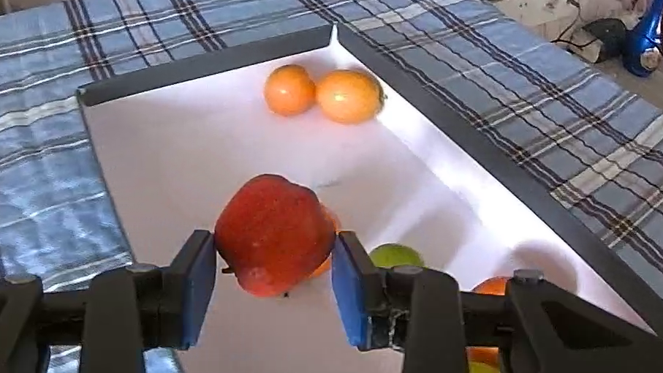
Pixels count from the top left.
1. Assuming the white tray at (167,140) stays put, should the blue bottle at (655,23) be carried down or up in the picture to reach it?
down
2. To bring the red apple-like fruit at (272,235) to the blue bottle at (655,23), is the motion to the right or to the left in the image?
right
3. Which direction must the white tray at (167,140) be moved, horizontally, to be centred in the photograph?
right
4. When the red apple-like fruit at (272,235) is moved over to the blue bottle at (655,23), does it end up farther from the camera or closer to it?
farther
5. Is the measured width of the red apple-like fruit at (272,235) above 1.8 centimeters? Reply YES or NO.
YES
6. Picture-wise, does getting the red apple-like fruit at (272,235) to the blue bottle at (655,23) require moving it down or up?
up
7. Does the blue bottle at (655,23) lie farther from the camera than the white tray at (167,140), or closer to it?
farther
